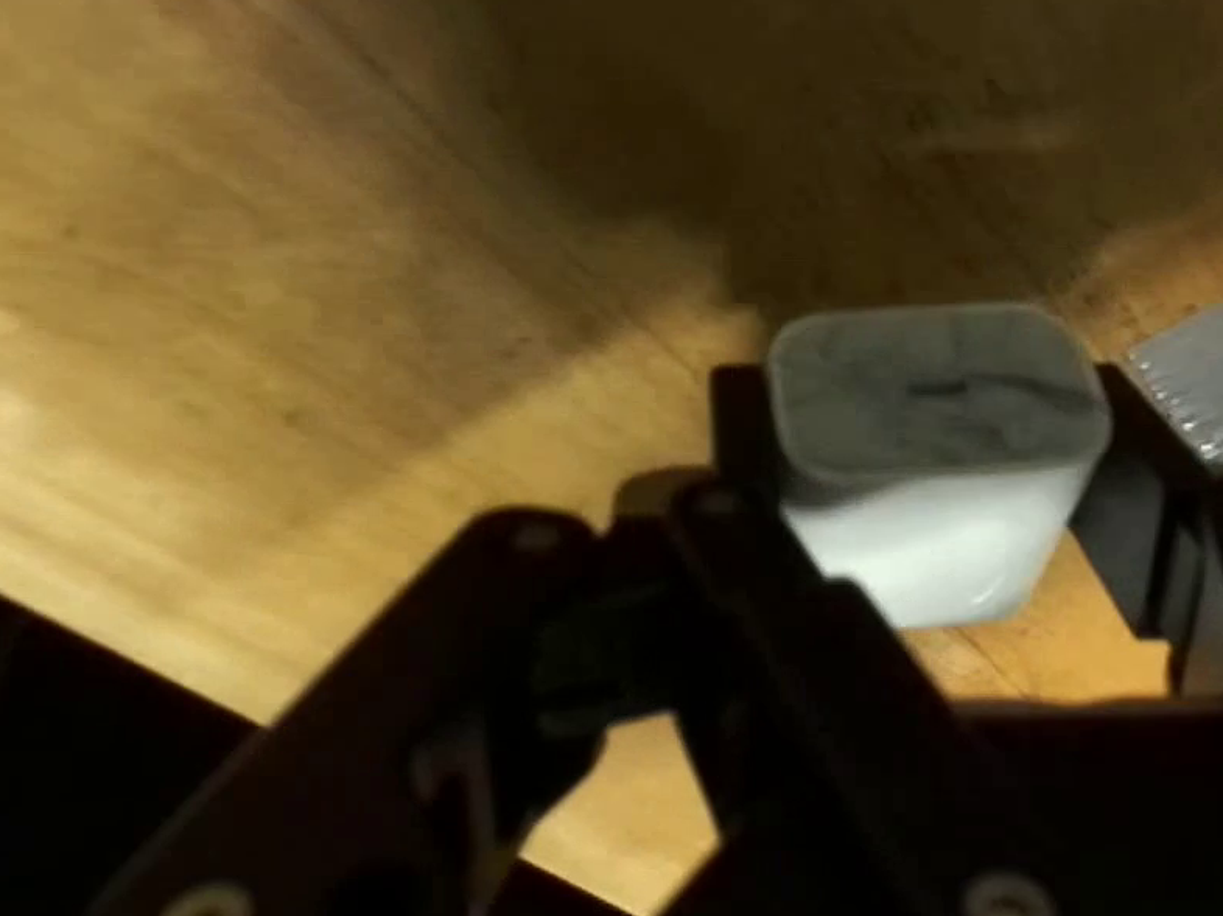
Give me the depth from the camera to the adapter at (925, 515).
Around 14.6 cm.

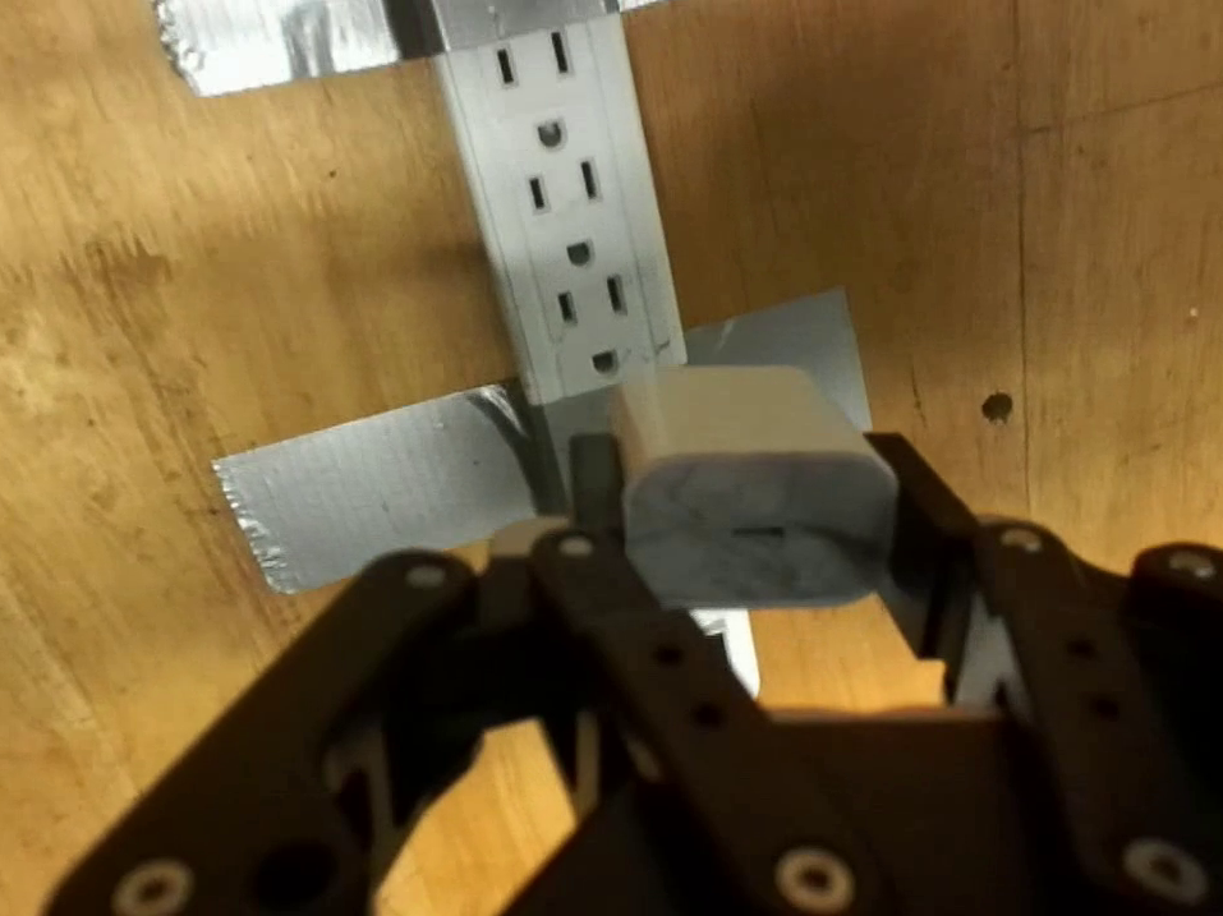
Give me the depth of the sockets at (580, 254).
Around 23.8 cm.

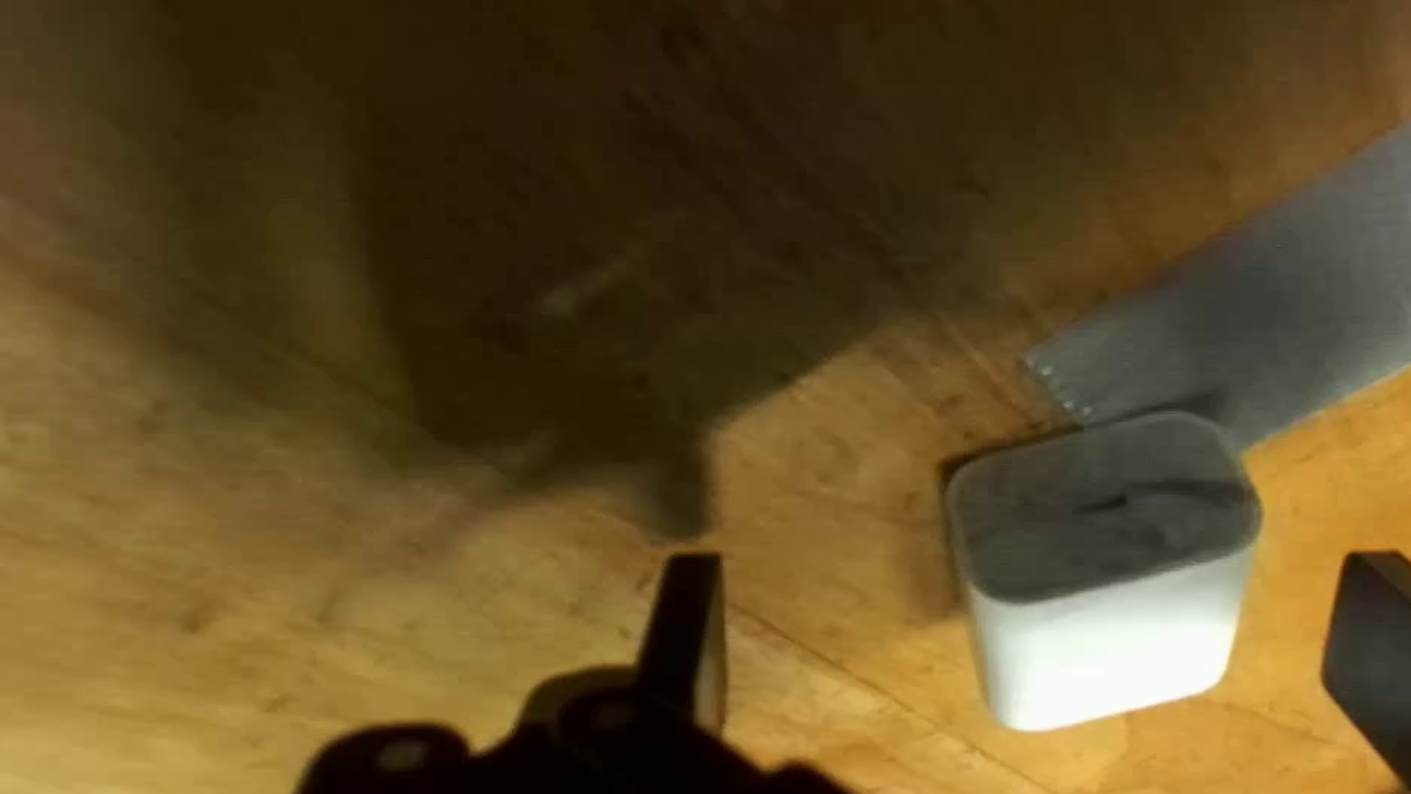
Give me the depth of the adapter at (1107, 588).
Around 14.9 cm.

